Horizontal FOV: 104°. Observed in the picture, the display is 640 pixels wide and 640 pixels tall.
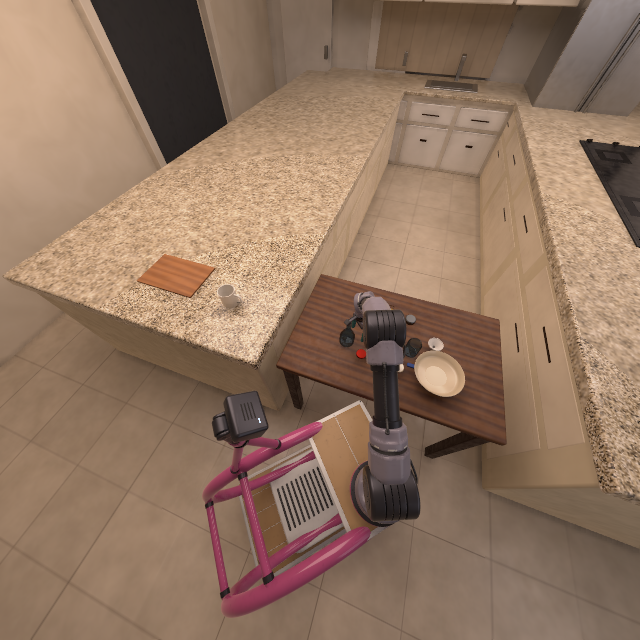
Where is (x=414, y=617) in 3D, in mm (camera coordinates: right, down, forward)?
(507, 1595, 1341)

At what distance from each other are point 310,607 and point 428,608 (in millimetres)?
641

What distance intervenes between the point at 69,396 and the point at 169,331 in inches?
62.89

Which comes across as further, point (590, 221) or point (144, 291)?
point (590, 221)

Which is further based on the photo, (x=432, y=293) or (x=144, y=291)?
(x=432, y=293)

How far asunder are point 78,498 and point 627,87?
6237 mm

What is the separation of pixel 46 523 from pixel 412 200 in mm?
4750

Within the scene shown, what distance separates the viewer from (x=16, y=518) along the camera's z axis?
1.58m

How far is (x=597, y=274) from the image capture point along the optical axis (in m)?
1.45

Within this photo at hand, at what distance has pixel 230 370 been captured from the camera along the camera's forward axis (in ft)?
4.82

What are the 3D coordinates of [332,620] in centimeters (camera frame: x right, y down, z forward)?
(6.7, 160.4, 133.6)

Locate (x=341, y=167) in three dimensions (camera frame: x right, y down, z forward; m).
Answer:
(0.188, -1.333, 2.188)

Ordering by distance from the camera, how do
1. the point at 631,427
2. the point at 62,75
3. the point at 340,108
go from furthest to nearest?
the point at 340,108 > the point at 62,75 > the point at 631,427

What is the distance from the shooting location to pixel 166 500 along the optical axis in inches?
64.20

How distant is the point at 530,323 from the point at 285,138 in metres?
2.70

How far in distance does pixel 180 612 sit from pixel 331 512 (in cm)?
96.8

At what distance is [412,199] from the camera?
11.937 feet

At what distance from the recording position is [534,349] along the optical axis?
5.061 ft

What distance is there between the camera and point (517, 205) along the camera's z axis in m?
2.35

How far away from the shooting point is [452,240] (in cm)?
311.5

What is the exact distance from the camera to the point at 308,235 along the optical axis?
165.7 centimetres

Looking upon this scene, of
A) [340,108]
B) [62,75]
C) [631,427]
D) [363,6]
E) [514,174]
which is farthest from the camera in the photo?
[363,6]

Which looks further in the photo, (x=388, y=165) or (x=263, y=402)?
(x=388, y=165)
